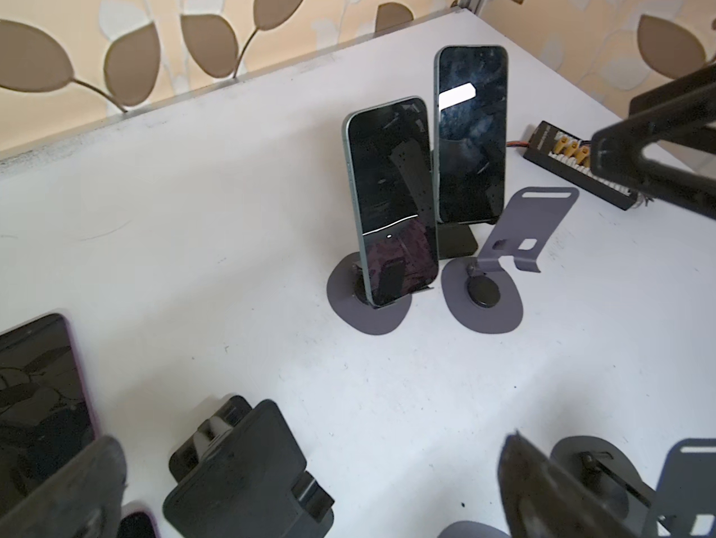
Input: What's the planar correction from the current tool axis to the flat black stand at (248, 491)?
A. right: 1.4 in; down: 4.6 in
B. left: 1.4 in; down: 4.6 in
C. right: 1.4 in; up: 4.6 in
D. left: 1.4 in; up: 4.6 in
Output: B
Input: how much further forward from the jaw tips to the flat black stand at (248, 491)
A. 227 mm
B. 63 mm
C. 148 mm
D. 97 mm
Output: B
